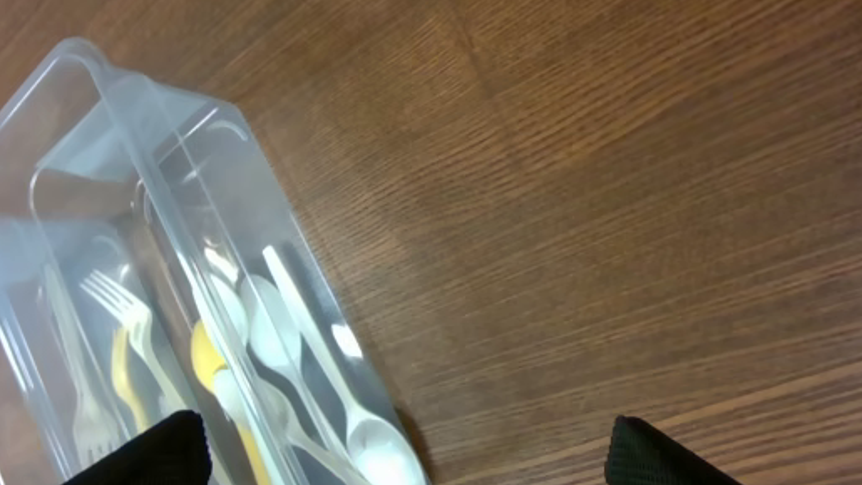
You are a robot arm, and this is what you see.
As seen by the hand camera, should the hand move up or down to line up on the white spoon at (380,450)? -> Down
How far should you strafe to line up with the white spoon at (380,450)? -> 1.5 centimeters to the left
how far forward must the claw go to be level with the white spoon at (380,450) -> 14.4 centimeters
